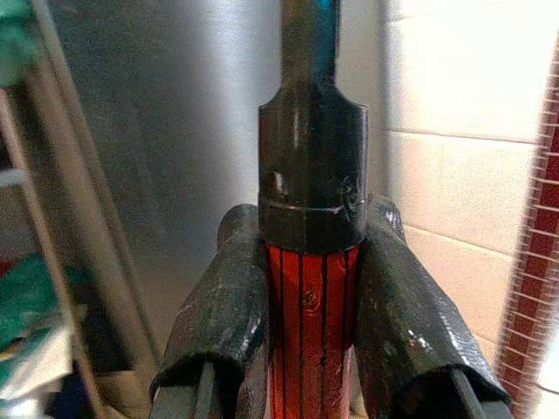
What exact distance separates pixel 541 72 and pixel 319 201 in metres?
0.70

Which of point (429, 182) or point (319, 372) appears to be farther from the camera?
point (429, 182)

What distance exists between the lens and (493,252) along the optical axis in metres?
0.76

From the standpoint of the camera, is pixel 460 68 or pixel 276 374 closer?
pixel 276 374

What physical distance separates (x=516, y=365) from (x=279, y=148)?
0.98 metres

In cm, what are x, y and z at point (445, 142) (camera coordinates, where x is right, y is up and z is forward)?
(34.5, 14.0, 75.5)

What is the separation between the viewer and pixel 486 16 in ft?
2.03

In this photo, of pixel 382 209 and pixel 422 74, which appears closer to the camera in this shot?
pixel 382 209

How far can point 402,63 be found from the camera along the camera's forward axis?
775mm

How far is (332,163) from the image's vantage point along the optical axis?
6.5 cm

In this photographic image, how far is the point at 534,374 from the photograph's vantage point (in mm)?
815

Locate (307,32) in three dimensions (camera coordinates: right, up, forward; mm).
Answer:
(4, 30, 60)

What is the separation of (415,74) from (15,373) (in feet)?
3.06

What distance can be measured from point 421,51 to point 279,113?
2.587 ft

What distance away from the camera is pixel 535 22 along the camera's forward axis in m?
0.57

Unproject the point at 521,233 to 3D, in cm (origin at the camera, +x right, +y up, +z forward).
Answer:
(46.5, -4.9, 69.6)

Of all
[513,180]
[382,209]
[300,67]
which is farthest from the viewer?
[513,180]

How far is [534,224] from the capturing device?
67.1 centimetres

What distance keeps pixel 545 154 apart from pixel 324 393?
70.5cm

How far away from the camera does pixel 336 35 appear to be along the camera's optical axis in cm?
6.2

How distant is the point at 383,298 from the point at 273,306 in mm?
23

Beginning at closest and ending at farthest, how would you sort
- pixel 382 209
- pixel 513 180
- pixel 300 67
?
pixel 300 67 → pixel 382 209 → pixel 513 180

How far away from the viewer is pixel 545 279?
691mm
